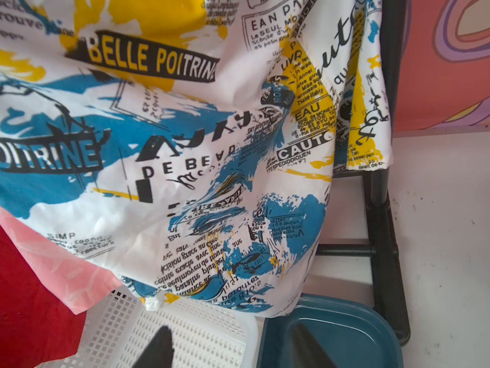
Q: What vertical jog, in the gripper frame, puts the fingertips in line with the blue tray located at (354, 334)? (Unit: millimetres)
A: down by 233
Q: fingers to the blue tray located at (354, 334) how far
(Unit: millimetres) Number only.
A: 343
